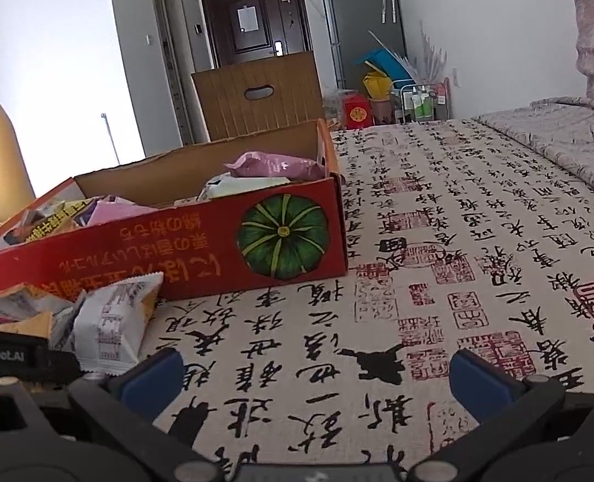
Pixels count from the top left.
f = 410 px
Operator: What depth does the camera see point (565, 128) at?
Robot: 0.51 meters
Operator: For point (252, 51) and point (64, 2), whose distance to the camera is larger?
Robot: point (252, 51)
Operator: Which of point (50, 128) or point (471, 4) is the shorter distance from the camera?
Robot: point (471, 4)
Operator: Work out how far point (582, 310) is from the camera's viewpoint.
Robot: 0.19 meters
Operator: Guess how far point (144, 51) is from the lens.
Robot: 2.86 meters
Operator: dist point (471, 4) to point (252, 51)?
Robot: 3.60 meters
